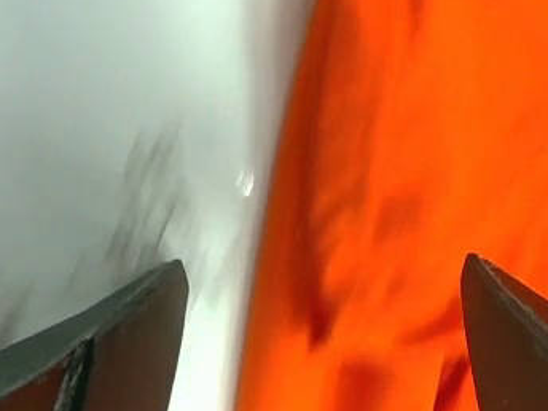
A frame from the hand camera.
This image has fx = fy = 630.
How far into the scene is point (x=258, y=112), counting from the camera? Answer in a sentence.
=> The z-distance from the camera to point (x=258, y=112) is 16.0 centimetres.
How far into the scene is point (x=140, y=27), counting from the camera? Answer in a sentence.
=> The z-distance from the camera to point (x=140, y=27) is 13.8 centimetres.
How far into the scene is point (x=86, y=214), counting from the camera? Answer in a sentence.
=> The z-distance from the camera to point (x=86, y=214) is 14.0 centimetres.
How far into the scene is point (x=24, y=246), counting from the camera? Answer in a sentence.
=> The z-distance from the camera to point (x=24, y=246) is 13.4 centimetres.
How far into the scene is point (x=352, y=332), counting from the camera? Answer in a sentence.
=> The z-distance from the camera to point (x=352, y=332) is 17.8 centimetres.
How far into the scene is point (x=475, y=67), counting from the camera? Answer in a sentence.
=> The z-distance from the camera to point (x=475, y=67) is 19.7 centimetres.
